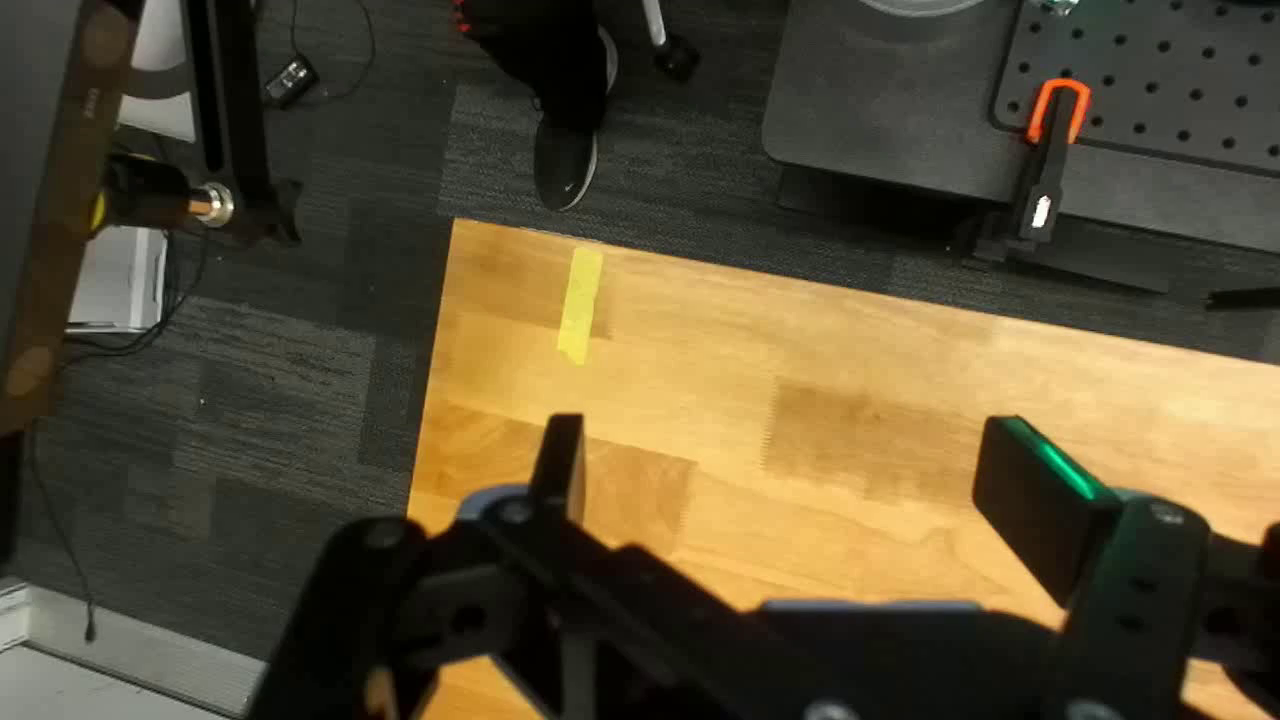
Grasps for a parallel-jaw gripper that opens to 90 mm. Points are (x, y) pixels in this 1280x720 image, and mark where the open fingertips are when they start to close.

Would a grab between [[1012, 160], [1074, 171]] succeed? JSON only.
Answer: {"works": true}

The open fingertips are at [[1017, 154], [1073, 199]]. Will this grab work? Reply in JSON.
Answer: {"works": true}

